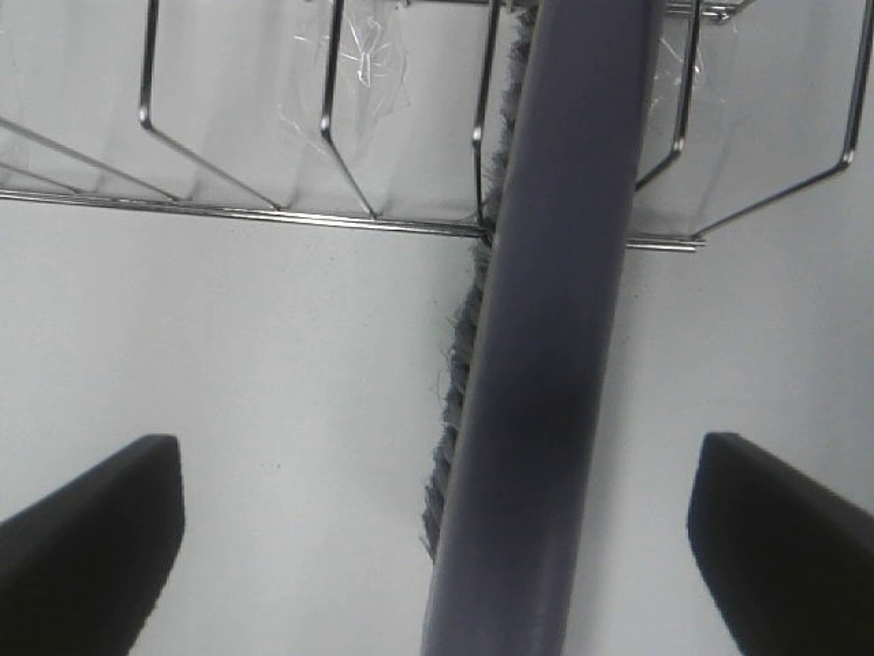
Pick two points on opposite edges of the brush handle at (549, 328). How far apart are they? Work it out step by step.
Physical size ≈ 2.9 cm
Edges: (481, 318), (609, 338)
Size in pixels = √((609 - 481)² + (338 - 318)²) = 130 px
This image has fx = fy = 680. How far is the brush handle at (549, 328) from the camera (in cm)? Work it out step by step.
Depth = focal length × physical size / size in pixels = 680 × 2.9 / 130 = 15.2 cm
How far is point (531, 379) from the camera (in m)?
0.147
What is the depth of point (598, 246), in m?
0.149
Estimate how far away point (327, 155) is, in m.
0.254
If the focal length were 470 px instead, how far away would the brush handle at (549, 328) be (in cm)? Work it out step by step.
Depth = focal length × physical size / size in pixels = 470 × 2.9 / 130 = 10.5 cm
